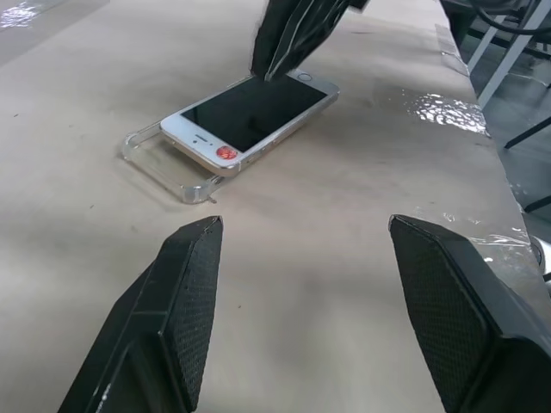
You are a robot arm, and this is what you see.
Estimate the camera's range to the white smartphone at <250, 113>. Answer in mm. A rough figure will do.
209 millimeters
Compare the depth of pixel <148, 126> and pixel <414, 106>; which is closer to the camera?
pixel <148, 126>
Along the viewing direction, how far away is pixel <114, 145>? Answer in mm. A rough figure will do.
192 millimeters
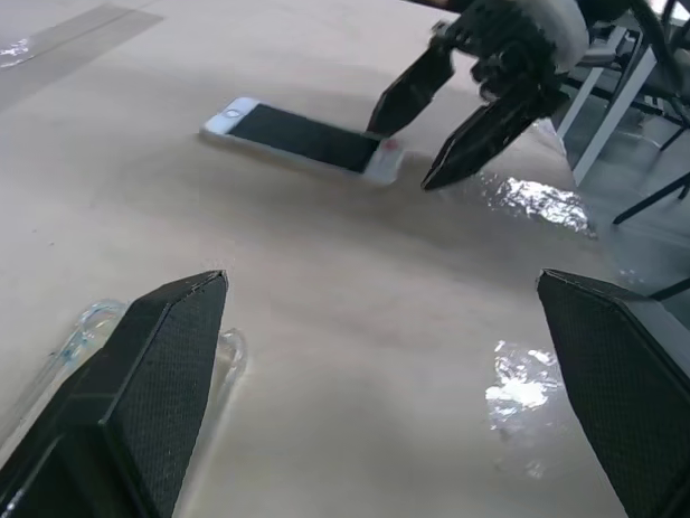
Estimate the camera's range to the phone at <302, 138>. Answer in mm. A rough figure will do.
278 millimeters
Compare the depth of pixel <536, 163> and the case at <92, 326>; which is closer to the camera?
the case at <92, 326>
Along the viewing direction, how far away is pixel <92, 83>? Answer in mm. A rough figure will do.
283 millimeters
